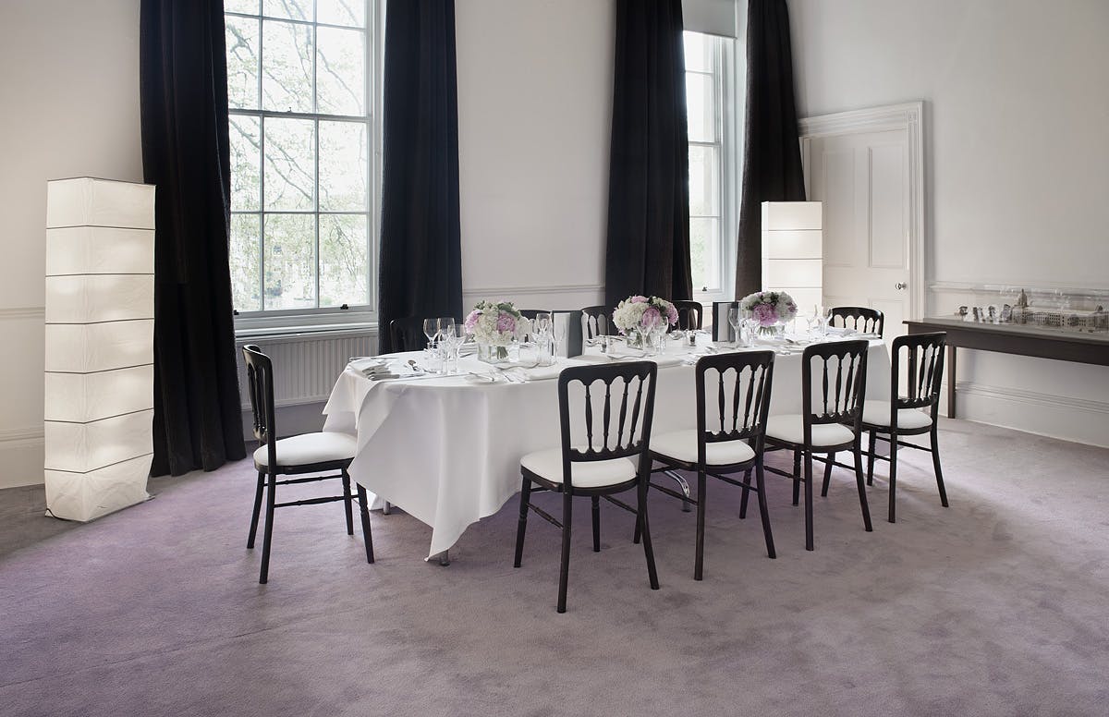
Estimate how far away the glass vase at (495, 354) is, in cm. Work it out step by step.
Edge pixels: (477, 353), (519, 352)
Real size ≈ 19.5 cm
Size in pixels = √((519 − 477)² + (353 − 352)²) = 42 px
Focal length ≈ 860 px
Depth = focal length × real size ÷ size in pixels = 860 × 19.5 ÷ 42 = 399.3 cm
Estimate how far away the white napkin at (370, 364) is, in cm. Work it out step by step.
Edge pixels: (348, 365), (389, 363)
Real size ≈ 19.7 cm
Size in pixels = √((389 − 348)² + (365 − 363)²) = 41 px
Depth = focal length × real size ÷ size in pixels = 860 × 19.7 ÷ 41 = 413.2 cm
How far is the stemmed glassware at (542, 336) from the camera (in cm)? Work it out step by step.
Edge pixels: (543, 312), (544, 366)
Real size ≈ 25.9 cm
Size in pixels = √((544 − 543)² + (366 − 312)²) = 54 px
Depth = focal length × real size ÷ size in pixels = 860 × 25.9 ÷ 54 = 412.5 cm
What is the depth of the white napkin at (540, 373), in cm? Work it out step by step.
Edge pixels: (522, 374), (564, 368)
Real size ≈ 19.1 cm
Size in pixels = √((564 − 522)² + (374 − 368)²) = 42 px
Depth = focal length × real size ÷ size in pixels = 860 × 19.1 ÷ 42 = 391.1 cm
